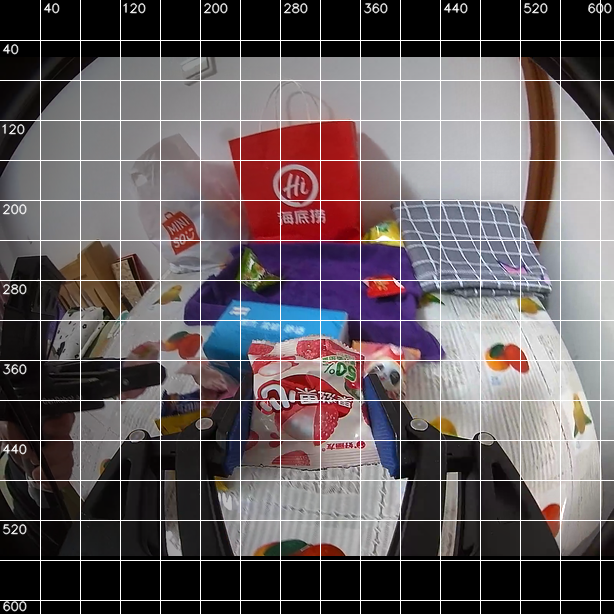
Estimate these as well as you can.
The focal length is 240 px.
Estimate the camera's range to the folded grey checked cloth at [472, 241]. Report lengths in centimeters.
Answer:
38 cm
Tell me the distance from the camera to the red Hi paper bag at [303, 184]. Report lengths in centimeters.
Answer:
37 cm
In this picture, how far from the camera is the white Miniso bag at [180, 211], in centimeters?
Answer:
40 cm
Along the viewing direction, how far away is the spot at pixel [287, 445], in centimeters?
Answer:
9 cm
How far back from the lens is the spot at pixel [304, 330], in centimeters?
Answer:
25 cm
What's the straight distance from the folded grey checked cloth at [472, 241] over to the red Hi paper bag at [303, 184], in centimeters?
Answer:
35 cm
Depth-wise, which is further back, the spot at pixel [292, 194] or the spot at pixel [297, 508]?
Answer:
The spot at pixel [292, 194]
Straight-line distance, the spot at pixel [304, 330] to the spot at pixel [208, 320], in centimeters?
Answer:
19 cm
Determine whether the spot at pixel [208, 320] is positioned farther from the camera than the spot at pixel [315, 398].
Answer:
Yes
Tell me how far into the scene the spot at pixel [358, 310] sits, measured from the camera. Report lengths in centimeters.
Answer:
34 cm
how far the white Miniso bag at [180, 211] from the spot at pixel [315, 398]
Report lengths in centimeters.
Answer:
47 cm
